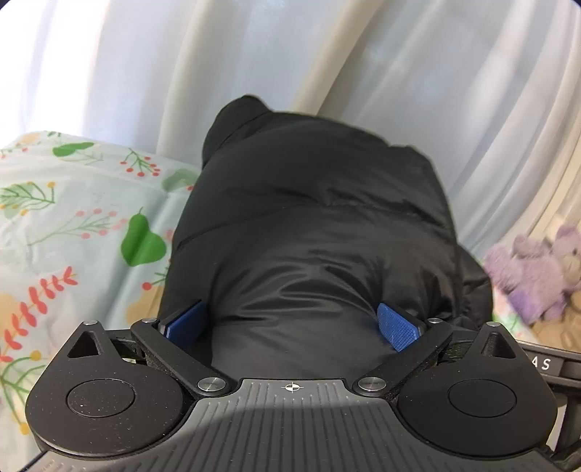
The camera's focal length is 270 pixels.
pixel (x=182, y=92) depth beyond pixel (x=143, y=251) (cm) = 13
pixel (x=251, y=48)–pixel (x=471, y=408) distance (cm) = 50
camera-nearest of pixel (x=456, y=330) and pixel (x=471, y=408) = pixel (x=471, y=408)
